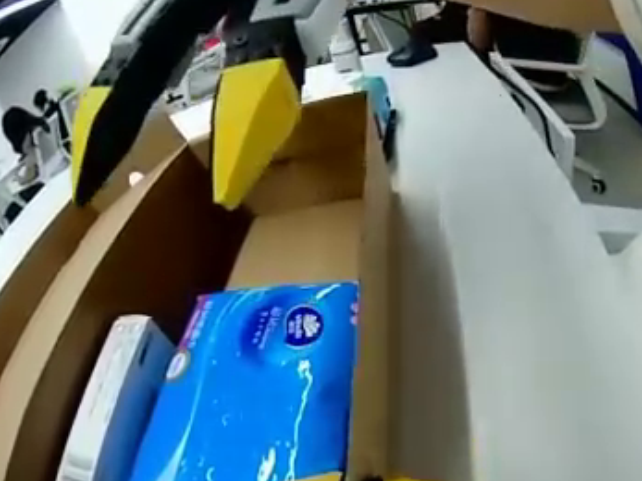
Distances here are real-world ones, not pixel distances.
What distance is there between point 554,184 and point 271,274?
0.790ft

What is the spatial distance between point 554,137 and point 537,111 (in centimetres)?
6.8

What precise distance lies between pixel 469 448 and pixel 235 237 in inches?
9.90

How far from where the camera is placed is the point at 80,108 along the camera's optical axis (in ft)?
0.47

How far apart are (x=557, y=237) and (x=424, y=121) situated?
0.765ft

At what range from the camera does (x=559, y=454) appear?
135 millimetres

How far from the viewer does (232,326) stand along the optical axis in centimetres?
16.9

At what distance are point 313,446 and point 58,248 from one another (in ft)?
1.09

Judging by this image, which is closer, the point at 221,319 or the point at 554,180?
the point at 221,319

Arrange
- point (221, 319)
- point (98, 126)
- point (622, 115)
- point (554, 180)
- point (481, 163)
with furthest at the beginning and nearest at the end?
point (622, 115)
point (481, 163)
point (554, 180)
point (221, 319)
point (98, 126)

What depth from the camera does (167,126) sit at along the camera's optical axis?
30.7 cm

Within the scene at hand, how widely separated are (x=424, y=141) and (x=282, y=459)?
34.1 centimetres

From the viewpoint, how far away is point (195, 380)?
0.15 metres

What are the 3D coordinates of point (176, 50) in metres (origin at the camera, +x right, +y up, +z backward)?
(-0.071, 0.095, -0.165)

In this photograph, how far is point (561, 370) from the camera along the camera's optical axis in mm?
166

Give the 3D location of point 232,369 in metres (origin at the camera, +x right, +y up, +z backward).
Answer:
(-0.037, -0.052, -0.151)

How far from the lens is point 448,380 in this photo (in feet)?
0.61

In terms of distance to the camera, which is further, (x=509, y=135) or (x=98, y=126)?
(x=509, y=135)

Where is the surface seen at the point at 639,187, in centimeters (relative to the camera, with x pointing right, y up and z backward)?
(135.6, 30.2, -126.2)

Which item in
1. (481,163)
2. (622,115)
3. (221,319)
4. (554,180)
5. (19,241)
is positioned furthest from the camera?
(622,115)

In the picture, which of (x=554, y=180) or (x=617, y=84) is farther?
(x=617, y=84)

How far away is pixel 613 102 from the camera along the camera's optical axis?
74.02 inches

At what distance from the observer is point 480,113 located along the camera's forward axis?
405mm
